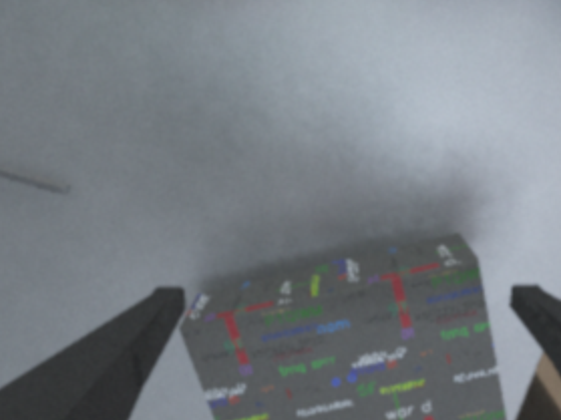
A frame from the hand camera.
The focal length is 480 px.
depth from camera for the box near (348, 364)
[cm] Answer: about 16.1 cm
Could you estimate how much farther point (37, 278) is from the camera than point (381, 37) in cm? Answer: about 3.8 cm
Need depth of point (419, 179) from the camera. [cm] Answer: about 16.6 cm
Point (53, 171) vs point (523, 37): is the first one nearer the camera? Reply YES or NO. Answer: NO
